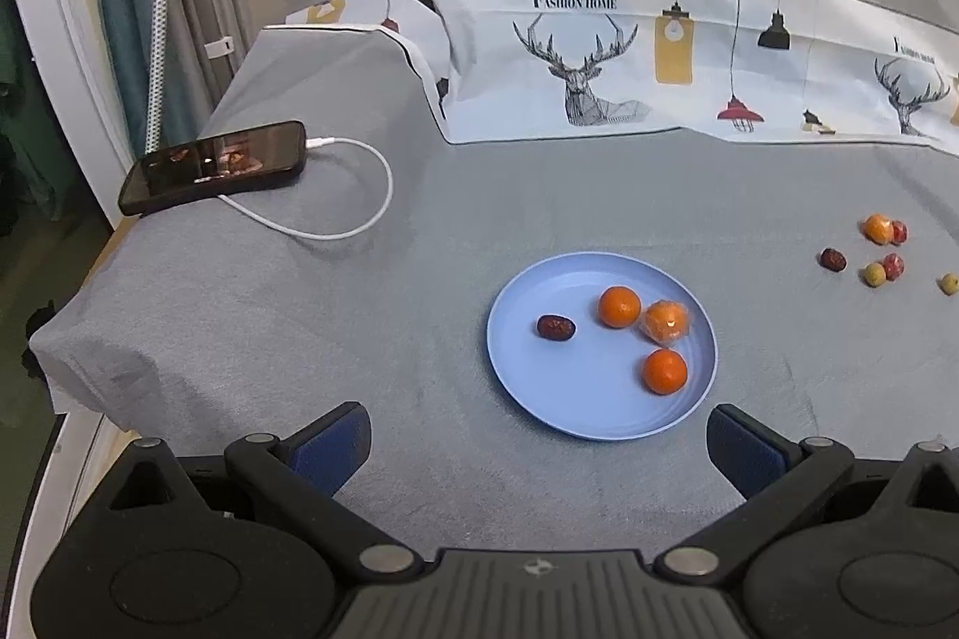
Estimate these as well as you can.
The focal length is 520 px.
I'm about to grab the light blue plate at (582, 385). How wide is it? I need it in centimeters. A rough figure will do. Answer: 19 cm.
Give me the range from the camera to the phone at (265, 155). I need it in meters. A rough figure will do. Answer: 0.34 m.
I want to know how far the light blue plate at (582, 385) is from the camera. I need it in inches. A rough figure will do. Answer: 16 in.
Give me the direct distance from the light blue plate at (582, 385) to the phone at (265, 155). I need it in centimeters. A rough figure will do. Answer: 31 cm.
